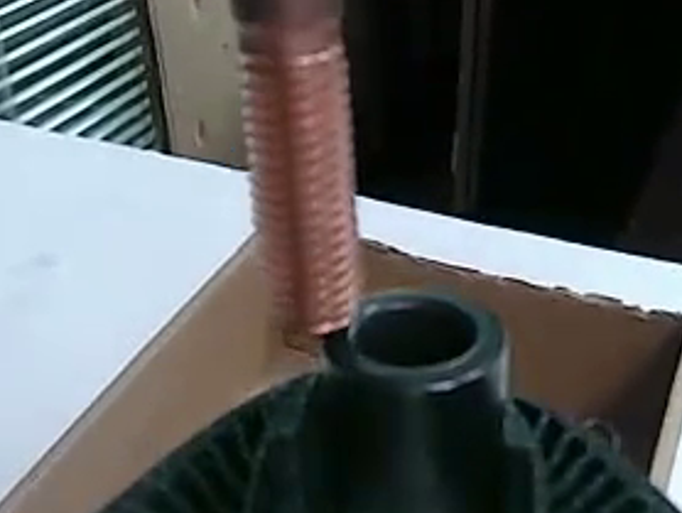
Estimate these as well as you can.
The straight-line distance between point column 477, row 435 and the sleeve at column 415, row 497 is 1.0 cm.
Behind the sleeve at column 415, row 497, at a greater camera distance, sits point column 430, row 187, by 165.0 cm.
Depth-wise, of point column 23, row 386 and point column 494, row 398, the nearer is point column 494, row 398.
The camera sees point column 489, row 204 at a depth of 106.3 cm.
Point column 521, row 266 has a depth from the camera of 47.1 cm.
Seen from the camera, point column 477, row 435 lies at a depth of 12.1 cm.
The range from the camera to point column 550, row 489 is 11.0 cm.
